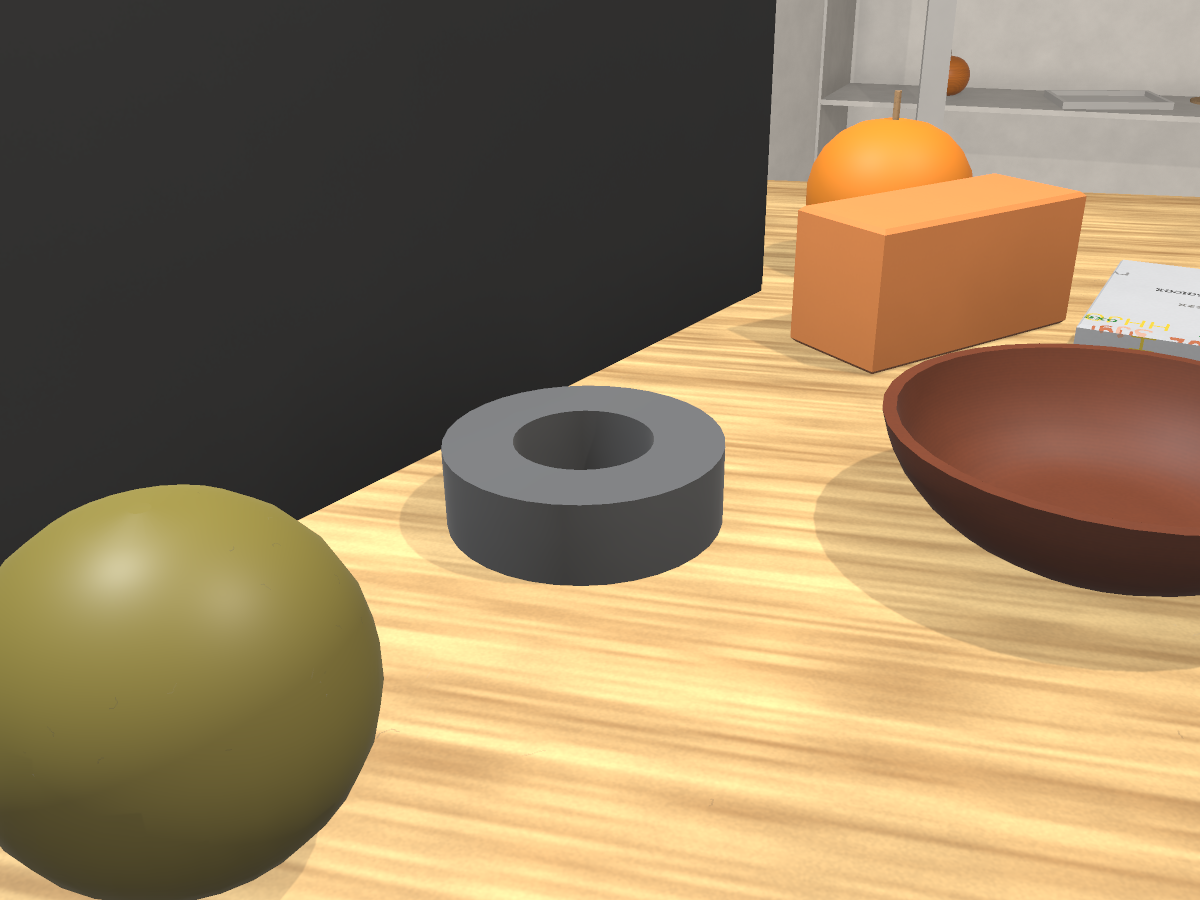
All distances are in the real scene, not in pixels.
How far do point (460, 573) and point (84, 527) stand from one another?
0.10 metres

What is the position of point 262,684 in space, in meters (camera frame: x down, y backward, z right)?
(0.029, -0.137, -0.041)

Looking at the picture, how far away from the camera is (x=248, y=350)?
0.782 feet

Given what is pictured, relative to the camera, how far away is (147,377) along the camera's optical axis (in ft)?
0.72

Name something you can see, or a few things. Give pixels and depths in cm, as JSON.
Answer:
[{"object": "bowl", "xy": [1062, 455], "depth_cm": 27.3}, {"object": "block", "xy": [933, 268], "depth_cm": 33.5}]

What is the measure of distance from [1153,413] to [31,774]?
0.25 m

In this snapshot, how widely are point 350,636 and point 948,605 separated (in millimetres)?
128

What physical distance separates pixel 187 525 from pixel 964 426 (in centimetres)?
19.0

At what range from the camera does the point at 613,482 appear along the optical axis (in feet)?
0.77

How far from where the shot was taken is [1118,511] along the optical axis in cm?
25.2

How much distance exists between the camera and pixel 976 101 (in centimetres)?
185.2

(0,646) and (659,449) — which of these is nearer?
(0,646)

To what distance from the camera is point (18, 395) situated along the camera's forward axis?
20.1 cm

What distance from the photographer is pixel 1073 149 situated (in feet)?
6.47

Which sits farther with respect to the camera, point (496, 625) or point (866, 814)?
point (496, 625)

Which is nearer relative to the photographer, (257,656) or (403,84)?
(257,656)

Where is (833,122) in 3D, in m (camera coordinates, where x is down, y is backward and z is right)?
(-0.584, -2.007, 0.416)

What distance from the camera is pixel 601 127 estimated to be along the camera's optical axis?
0.32m
